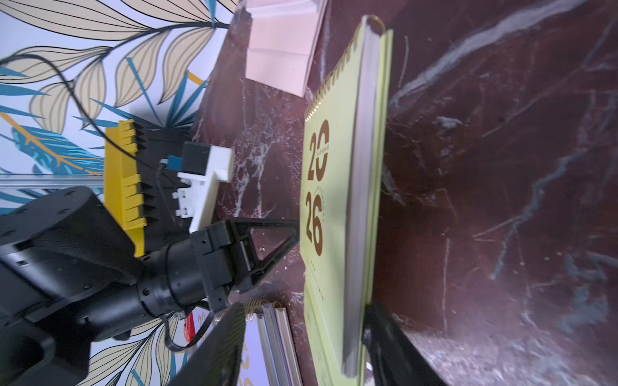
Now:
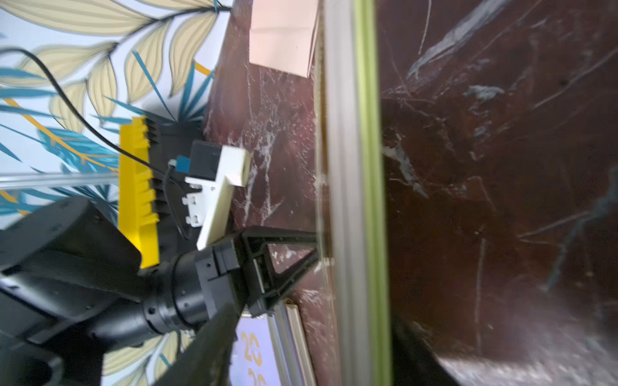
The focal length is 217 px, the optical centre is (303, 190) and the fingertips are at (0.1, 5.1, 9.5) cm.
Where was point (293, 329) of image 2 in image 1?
[281, 331]
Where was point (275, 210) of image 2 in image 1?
[266, 216]
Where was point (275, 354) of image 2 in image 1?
[264, 356]
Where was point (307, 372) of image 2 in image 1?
[294, 372]
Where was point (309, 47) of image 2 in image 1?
[305, 71]
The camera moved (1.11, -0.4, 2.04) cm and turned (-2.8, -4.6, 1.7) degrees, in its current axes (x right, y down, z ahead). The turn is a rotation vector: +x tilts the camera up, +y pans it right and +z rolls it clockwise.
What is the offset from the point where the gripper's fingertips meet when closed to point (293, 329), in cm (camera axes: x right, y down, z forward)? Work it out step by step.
Same point in image 1: (281, 331)
Lens distortion: small
With the camera's turn undone = (281, 331) rotated by (2.8, 4.6, -1.7) degrees = (303, 316)
Disparity in y = 316 - 329 = -13 px
Pixels from centre = 316 - 190 = 126 px
Depth = (focal length * move down - pixels from centre * move ahead) / disparity = (217 * (-0.4) - 126 * 2.04) / (-13) = (-86.8 - 257.04) / (-13) = -343.84 / (-13) = 26.4 cm
Right of the camera ~ -1.2 cm
Down from the camera ~ 15.8 cm
From the fingertips = (right, down, depth) - fingertips = (-1.2, 15.8, 26.4) - (0.1, 5.1, 9.5) = (-1.3, 10.7, 16.9) cm
Is that point where the fingertips would close? no
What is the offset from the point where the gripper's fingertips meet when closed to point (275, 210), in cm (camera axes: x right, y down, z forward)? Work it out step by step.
Same point in image 1: (266, 216)
Lens distortion: small
With the camera's turn undone = (266, 216) rotated by (2.8, 4.6, -1.7) degrees = (284, 206)
Disparity in x = 284 - 275 = 9 px, too small to triangulate
Estimated depth ~ 30.1 cm
Right of the camera ~ -3.9 cm
Down from the camera ~ 2.6 cm
From the fingertips = (right, down, depth) - fingertips = (-3.9, 2.6, 30.1) - (0.1, 5.1, 9.5) = (-4.0, -2.5, 20.6) cm
Is that point where the fingertips would close? no
